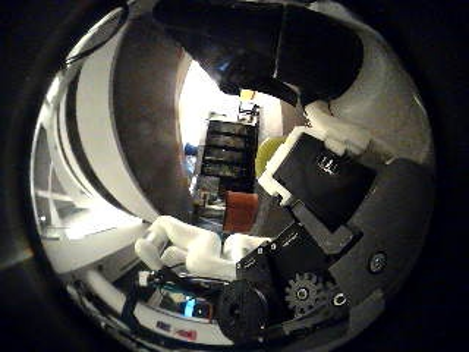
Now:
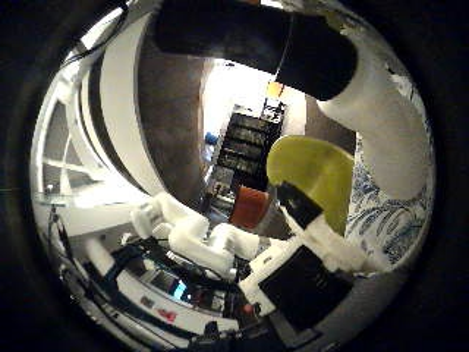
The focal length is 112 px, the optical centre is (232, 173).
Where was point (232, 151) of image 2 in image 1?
[214, 159]
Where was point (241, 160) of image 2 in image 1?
[224, 166]
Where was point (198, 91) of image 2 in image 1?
[173, 103]
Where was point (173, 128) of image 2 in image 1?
[152, 143]
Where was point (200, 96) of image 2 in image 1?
[175, 107]
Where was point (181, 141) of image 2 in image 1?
[161, 156]
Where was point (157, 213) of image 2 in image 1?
[162, 239]
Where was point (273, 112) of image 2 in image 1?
[248, 115]
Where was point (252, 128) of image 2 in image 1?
[231, 133]
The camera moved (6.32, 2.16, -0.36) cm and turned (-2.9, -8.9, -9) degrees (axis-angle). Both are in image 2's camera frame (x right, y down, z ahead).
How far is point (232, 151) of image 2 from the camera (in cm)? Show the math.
Match in image 1: (214, 159)
Lens distortion: small
With the camera's turn undone = (214, 159) rotated by (2.9, 8.9, 9) degrees = (234, 152)
Disparity in x = 234 - 232 = 2 px, too small to triangulate
Depth ≈ 391.7 cm
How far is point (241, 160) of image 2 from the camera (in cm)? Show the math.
Match in image 1: (224, 166)
Lens distortion: small
With the camera's turn undone = (224, 166) rotated by (2.9, 8.9, 9) degrees = (243, 160)
Disparity in x = 243 - 241 = 2 px, too small to triangulate
Depth ≈ 398.3 cm
